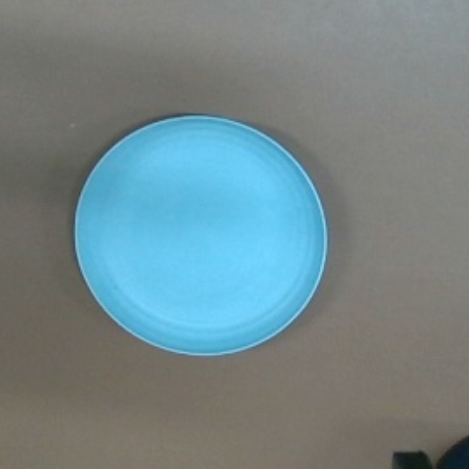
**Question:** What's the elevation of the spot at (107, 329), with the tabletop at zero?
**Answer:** ~0.000 m

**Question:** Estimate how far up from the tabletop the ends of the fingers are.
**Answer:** ~0.385 m

